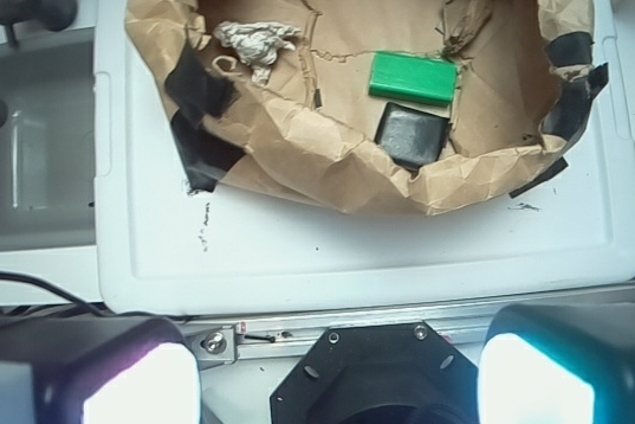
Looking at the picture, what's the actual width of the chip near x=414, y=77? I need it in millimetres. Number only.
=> 33
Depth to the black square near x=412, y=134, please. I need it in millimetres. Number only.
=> 278
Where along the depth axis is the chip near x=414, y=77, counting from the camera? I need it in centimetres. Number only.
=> 28.1
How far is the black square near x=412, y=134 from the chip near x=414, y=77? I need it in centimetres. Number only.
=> 4.2
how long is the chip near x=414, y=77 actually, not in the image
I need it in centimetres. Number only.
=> 6.2
